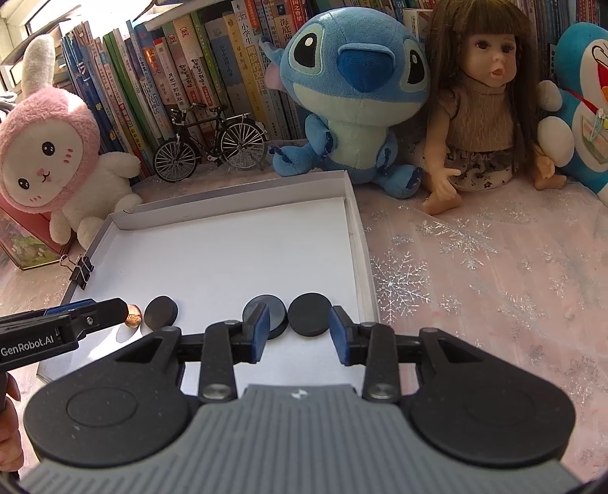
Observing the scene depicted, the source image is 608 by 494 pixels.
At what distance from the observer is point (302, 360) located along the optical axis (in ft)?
0.609

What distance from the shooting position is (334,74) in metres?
0.207

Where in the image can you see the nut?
(133, 315)

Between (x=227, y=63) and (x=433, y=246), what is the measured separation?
0.346 meters

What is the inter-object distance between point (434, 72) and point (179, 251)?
0.312 metres

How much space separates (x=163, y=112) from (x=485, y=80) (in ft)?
1.353

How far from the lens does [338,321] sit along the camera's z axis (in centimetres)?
11.4

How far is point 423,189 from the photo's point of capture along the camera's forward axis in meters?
0.278

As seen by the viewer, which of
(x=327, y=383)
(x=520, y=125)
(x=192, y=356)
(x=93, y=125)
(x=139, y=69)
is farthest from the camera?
(x=139, y=69)

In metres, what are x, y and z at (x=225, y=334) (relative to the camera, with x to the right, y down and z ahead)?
(-0.024, 0.030, 0.086)

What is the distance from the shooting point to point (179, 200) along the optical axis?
29.8 centimetres

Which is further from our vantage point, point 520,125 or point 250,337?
point 520,125

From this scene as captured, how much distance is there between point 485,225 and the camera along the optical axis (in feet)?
0.755

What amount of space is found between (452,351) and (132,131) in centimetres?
46.6

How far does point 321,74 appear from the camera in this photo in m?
0.211

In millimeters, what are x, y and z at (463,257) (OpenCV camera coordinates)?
(140, 13, 215)

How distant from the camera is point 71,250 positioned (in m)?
0.333

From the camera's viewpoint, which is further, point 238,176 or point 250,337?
point 238,176
